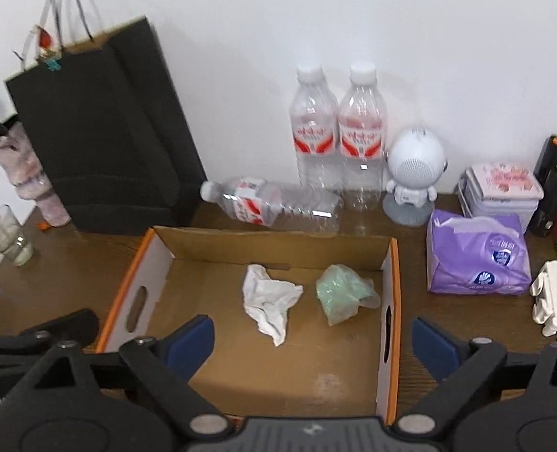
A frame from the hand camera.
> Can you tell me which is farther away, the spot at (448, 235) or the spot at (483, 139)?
The spot at (483, 139), by depth.
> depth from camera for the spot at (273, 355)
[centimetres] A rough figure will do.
40 cm, roughly.
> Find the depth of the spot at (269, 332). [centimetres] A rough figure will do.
It's roughly 41 cm from the lens.
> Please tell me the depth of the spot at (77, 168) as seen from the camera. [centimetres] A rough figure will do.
Maybe 49 cm.
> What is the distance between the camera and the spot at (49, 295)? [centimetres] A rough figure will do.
52 cm.
